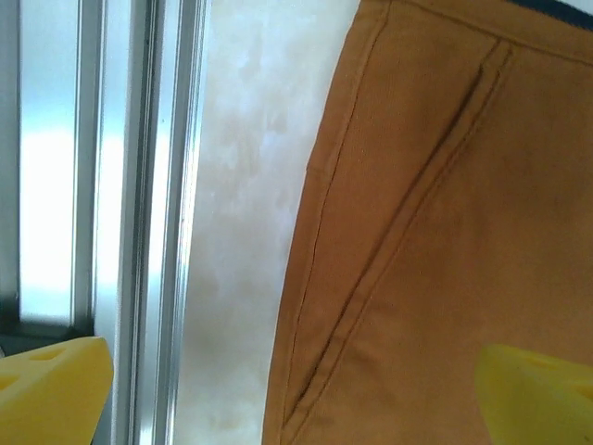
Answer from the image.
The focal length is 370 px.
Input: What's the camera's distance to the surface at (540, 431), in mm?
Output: 71mm
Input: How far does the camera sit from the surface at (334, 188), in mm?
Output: 132mm
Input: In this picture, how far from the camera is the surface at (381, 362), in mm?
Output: 143mm
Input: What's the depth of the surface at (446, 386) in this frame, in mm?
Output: 147mm
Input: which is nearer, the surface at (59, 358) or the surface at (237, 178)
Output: the surface at (59, 358)
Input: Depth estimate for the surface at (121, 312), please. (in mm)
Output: 142mm
